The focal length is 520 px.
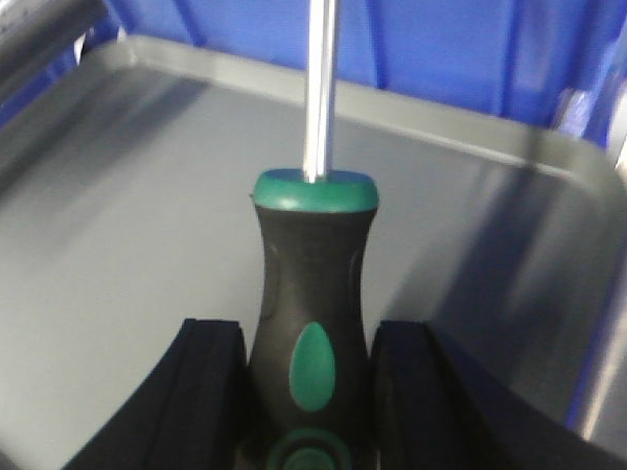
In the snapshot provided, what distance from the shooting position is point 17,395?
0.246m

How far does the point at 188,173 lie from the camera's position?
30.7 centimetres

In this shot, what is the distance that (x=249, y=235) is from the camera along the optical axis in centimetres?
27.4

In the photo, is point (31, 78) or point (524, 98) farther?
point (31, 78)

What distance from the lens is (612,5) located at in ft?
0.645

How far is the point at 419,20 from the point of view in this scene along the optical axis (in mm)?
241

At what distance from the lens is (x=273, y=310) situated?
3.99 inches

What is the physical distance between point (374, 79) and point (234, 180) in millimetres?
97

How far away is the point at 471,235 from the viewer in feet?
0.810

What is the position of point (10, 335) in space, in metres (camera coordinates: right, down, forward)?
(-0.153, 0.051, 0.264)

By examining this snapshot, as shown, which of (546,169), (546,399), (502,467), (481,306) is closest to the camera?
(502,467)

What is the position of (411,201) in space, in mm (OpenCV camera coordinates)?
(50, -17, 265)

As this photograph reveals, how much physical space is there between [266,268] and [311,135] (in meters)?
0.028

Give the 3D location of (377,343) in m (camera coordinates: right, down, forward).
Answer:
(0.013, 0.023, 0.108)

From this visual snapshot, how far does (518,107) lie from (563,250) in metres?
0.072

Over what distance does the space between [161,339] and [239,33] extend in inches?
7.62

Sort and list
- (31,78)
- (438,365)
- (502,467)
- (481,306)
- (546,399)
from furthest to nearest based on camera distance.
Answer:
(31,78), (481,306), (546,399), (438,365), (502,467)

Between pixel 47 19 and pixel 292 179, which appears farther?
pixel 47 19

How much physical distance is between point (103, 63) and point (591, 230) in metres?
0.328

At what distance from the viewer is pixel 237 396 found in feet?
0.326

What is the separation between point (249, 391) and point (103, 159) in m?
0.265

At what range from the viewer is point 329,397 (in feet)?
0.320
